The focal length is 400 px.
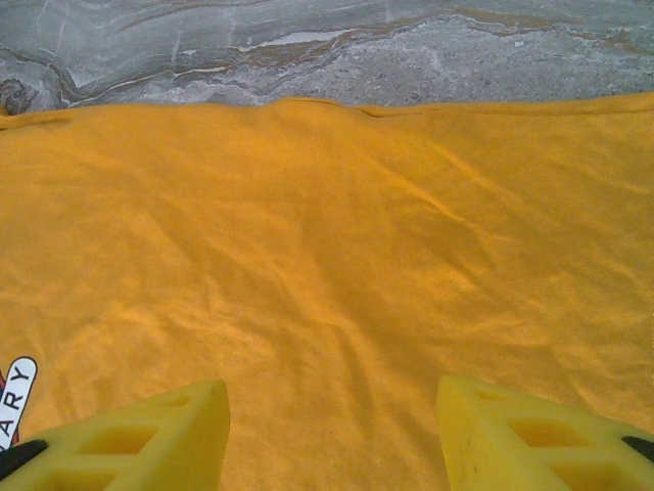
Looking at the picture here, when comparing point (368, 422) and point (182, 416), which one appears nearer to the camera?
point (182, 416)

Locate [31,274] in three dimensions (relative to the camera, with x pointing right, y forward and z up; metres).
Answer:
(-0.188, 0.250, -0.018)

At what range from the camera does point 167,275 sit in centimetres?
22.1

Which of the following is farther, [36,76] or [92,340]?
[36,76]

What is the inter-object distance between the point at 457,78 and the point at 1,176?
1.001 ft

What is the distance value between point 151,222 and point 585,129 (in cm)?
22.6

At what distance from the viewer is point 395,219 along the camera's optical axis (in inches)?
7.51

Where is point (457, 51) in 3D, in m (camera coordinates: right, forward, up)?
(0.065, 0.199, 0.097)

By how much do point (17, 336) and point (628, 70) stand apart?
0.36 m

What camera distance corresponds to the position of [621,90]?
0.17m

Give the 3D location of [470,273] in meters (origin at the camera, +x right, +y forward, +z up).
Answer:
(0.063, 0.176, -0.012)

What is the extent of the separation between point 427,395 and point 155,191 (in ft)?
0.61

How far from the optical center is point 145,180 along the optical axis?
23.9 centimetres

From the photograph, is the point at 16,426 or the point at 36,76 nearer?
the point at 16,426

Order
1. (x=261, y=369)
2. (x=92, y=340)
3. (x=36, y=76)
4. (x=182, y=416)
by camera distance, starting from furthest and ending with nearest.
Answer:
1. (x=36, y=76)
2. (x=92, y=340)
3. (x=261, y=369)
4. (x=182, y=416)

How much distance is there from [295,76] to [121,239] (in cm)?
14.0

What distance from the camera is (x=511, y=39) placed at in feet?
0.63

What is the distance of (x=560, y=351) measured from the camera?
6.33 inches

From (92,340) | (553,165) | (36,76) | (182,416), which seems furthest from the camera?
(36,76)

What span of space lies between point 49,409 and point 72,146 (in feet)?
0.54

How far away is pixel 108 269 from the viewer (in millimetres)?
233

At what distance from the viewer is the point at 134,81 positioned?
0.26 meters

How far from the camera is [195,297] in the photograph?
214mm
